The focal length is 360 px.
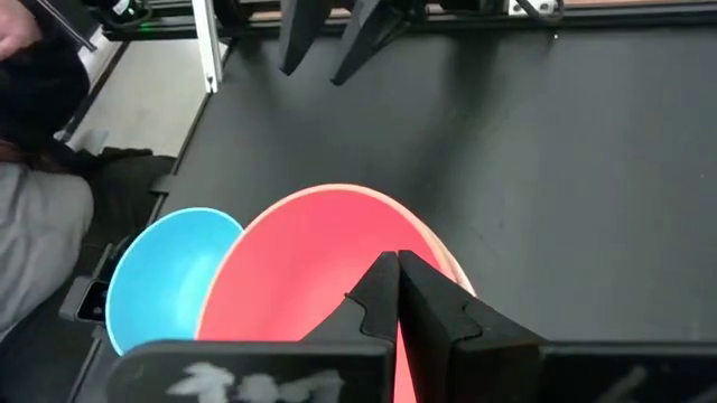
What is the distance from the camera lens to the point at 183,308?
0.38 meters

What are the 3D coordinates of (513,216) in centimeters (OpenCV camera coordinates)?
(15.4, 1.4, 36.3)

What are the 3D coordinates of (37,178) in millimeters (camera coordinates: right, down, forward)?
(-645, -47, 712)

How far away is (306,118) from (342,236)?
345 mm

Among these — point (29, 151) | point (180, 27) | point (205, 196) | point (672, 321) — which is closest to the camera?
point (672, 321)

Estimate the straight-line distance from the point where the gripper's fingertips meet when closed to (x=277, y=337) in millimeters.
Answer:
97

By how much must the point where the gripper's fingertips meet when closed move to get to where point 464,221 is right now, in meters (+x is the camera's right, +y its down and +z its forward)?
(0.096, 0.001, 0.264)

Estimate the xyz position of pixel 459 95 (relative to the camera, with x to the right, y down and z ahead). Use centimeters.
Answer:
(12.1, -13.0, 43.8)

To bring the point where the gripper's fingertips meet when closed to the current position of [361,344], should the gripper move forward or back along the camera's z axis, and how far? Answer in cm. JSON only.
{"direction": "back", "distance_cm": 7.4}

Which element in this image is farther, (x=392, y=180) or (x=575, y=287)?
(x=392, y=180)

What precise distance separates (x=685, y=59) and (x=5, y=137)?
3.402ft

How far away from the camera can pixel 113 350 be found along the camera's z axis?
39.8 centimetres

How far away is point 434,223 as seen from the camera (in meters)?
0.38

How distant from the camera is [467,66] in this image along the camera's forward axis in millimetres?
454

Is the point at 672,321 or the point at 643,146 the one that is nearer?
the point at 672,321

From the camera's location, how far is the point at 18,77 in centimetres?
60.6

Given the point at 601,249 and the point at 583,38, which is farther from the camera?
the point at 583,38

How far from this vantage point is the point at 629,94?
15.26 inches

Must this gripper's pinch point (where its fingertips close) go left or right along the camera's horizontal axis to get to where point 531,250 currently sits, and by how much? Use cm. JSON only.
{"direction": "right", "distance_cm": 15.4}

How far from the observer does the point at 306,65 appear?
0.52 metres

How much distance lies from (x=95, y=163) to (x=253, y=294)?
89.7 centimetres

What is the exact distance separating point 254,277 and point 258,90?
0.41m

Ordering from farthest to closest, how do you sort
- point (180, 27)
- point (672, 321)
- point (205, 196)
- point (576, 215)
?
point (180, 27)
point (205, 196)
point (576, 215)
point (672, 321)

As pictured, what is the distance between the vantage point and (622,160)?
0.36 m

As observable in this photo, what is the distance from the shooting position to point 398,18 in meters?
0.25

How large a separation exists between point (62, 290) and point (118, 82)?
62.28 inches

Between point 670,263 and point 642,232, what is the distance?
1.30 inches
